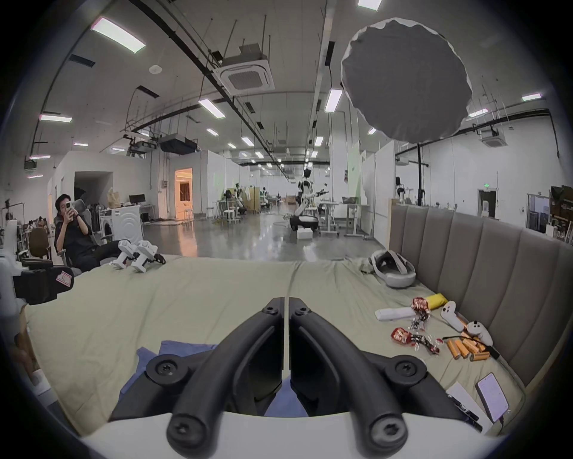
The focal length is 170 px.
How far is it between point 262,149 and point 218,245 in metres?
5.853

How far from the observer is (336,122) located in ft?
17.554

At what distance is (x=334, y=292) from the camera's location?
654 millimetres

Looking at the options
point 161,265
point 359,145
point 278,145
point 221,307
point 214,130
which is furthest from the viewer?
point 278,145

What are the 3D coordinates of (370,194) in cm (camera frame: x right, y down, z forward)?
(183.6, -76.4, 337.7)

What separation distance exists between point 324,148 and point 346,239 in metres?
5.186

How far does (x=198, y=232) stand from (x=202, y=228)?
60.7cm

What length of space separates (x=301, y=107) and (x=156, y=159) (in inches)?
259.04

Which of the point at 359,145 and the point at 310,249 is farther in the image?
the point at 359,145

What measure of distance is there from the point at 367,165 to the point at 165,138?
7086 millimetres

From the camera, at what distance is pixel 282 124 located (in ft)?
22.422

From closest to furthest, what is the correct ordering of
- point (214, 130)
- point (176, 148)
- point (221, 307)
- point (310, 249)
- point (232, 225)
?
point (221, 307) < point (310, 249) < point (232, 225) < point (176, 148) < point (214, 130)

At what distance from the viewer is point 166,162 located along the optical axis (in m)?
6.209

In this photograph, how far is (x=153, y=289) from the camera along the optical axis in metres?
0.592

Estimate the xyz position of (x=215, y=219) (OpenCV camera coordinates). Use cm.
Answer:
(-269.3, -38.8, 608.8)

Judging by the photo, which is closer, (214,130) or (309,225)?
(309,225)

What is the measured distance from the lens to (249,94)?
5.029m

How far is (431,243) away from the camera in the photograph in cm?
56.7

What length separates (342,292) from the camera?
648mm

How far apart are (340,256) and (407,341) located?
2.186 m

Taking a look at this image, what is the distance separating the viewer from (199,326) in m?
0.436

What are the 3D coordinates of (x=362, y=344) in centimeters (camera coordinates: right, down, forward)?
(21.1, 31.6, 37.0)

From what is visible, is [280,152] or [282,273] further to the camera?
[280,152]
